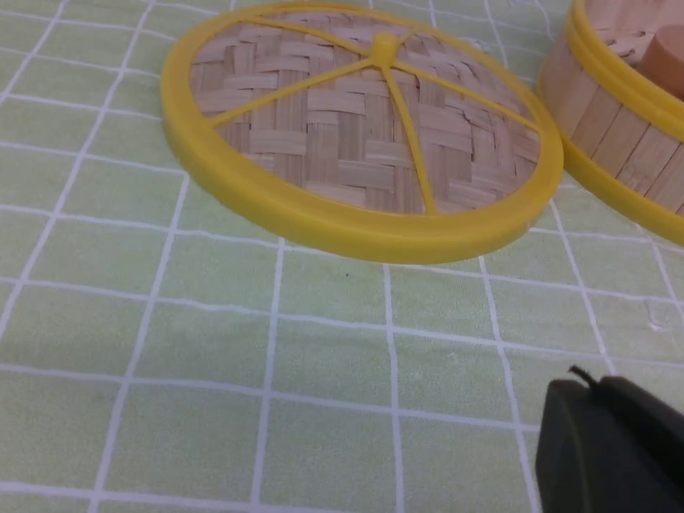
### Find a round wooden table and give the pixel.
I can't spot any round wooden table.

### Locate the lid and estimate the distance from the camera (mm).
<361, 128>, 311 millimetres

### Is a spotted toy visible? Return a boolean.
false

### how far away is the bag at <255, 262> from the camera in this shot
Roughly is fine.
I don't see the bag anywhere in the frame.

